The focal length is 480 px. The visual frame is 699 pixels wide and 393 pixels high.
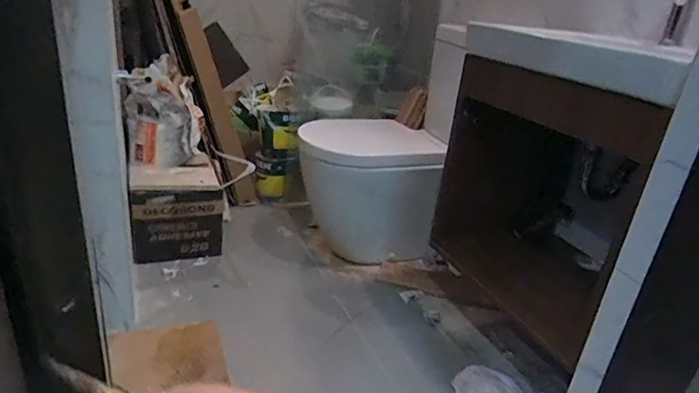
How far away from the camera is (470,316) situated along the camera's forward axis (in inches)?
62.07

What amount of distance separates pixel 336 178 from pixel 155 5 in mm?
832

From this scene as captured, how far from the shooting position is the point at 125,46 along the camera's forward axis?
1637 millimetres

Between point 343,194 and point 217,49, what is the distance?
1.45 metres

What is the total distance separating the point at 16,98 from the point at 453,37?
1.25m

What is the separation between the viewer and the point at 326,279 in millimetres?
1547

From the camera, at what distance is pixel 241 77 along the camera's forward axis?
8.771 ft

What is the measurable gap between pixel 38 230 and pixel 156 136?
609 millimetres

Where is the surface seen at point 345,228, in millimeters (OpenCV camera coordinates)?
(-15, 111, 1674)

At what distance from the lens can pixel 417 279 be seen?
1617mm

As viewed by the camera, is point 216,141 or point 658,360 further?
point 216,141

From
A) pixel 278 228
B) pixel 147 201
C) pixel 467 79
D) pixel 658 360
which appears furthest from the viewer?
pixel 278 228

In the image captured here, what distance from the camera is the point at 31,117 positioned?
90.0 centimetres

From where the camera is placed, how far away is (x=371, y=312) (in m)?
1.44

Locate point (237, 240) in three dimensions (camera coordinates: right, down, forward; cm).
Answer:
(-38.0, 14.9, 162.2)

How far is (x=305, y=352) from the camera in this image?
50.28 inches

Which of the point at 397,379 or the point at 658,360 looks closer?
the point at 658,360

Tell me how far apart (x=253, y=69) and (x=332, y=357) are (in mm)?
1826

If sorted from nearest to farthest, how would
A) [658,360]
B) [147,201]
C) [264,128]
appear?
[658,360]
[147,201]
[264,128]

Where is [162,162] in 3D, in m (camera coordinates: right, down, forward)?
(-0.589, -0.106, 1.501)

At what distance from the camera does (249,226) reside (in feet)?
5.51

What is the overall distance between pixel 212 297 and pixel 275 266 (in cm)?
22.7

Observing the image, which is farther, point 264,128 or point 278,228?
point 264,128
